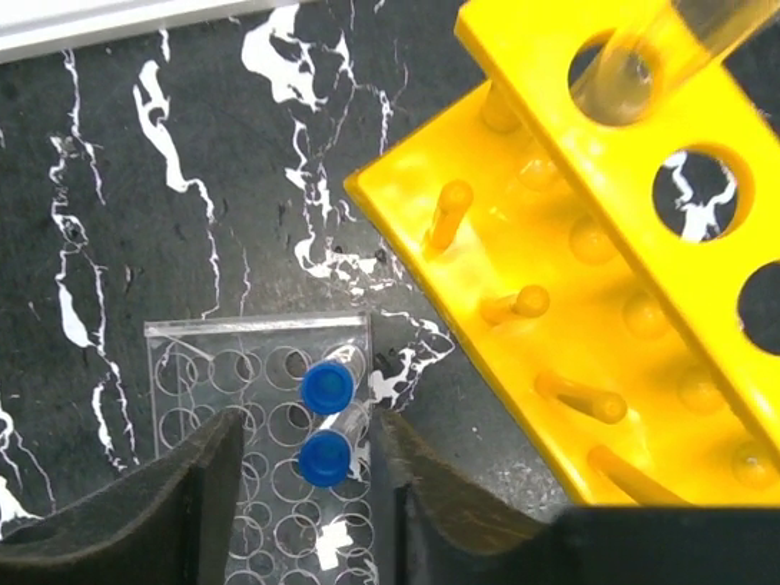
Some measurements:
Question: Where should a robot be, left or right of the yellow tube rack at (x=669, y=415), to push it away from the side edge of the picture it's nearest?
Answer: Right.

Question: A puck slides from the yellow tube rack at (x=669, y=415) horizontally toward the left border of the image. Will it go over the image's central vertical line?
Answer: Yes.

